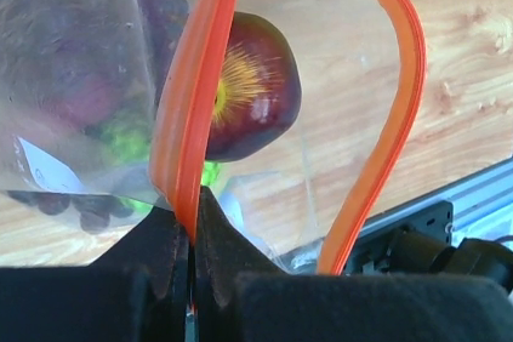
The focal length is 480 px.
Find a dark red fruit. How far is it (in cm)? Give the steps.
Pixel: (260, 86)
Edges: (247, 155), (273, 25)
Apparent span = √((273 − 247)² + (155 − 25)²) = 133 px
Physical span ≈ 6.3 cm
Distance from the camera = focal length × physical span ÷ apparent span = 480 × 6.3 ÷ 133 = 22.7 cm
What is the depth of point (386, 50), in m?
0.485
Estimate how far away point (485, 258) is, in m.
0.448
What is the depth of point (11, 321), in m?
0.032
